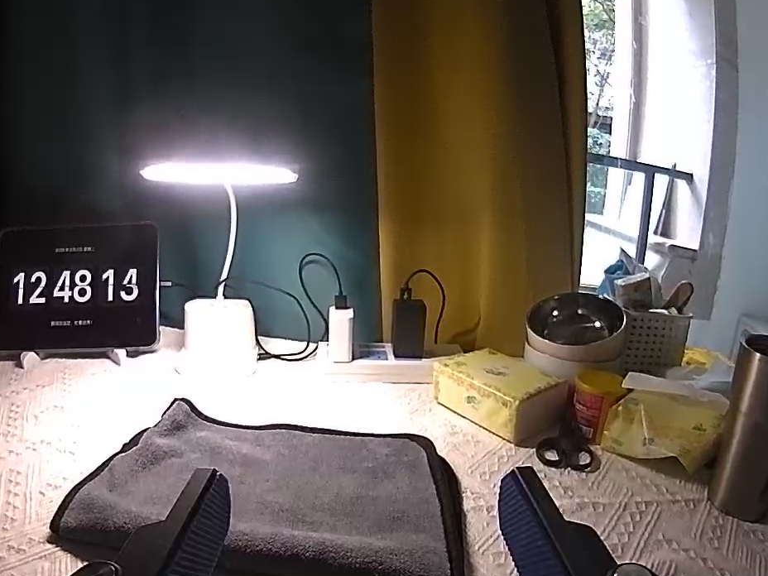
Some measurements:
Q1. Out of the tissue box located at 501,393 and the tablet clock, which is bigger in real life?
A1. tablet clock

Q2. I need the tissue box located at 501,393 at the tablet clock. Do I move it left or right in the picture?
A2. left

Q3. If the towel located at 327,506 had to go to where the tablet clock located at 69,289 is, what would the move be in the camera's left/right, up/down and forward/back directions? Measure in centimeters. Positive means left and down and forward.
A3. +37.7, -19.7, +24.0

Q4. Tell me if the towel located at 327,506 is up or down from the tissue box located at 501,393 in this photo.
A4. down

